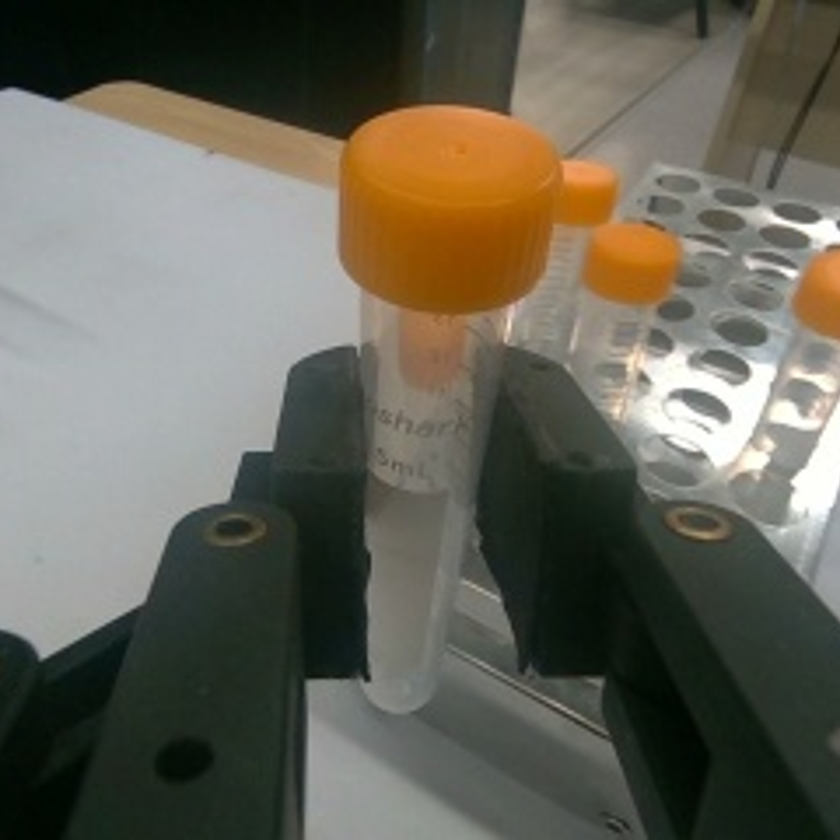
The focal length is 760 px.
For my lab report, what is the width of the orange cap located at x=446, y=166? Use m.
about 0.017 meters

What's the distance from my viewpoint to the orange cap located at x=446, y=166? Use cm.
about 5.9 centimeters

